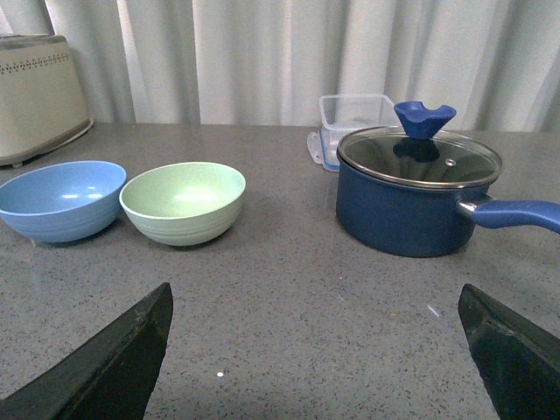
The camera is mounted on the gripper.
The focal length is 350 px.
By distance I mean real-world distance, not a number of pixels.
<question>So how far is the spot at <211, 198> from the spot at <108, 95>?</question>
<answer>0.501 m.</answer>
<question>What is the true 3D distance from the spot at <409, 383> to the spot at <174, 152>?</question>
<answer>0.527 m.</answer>
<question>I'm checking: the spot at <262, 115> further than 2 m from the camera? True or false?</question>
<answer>False.</answer>
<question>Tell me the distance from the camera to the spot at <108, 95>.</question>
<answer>0.767 m.</answer>
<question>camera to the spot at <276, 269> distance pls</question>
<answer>0.348 m.</answer>
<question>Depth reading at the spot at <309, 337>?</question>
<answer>0.277 m.</answer>
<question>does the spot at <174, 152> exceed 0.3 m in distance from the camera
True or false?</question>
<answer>True.</answer>
